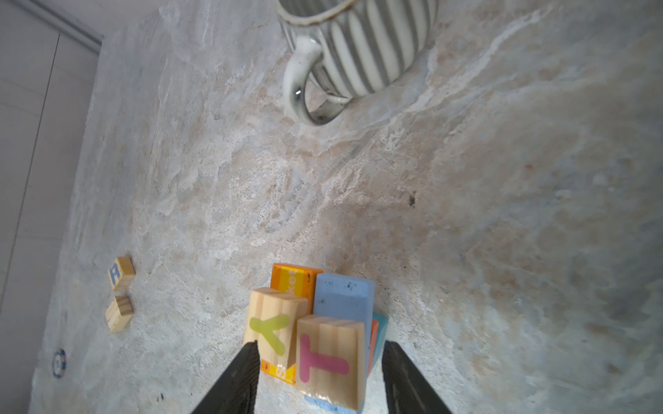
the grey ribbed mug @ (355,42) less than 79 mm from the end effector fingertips No.
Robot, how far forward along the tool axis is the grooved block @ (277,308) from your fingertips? About 2.4 cm.
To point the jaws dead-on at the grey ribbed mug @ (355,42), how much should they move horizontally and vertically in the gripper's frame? Right: 2.2 cm; up: 11.4 cm.
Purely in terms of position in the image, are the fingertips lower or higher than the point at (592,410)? Higher.
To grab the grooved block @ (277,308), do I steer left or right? Left.
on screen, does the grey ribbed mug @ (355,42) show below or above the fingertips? Above.
